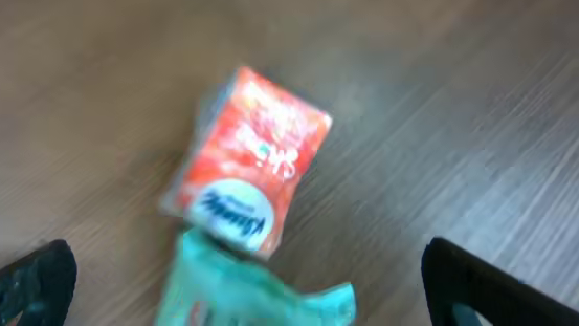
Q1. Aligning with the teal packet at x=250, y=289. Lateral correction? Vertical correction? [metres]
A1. right by 0.001 and down by 0.042

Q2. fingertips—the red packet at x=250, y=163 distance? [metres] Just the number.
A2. 0.054

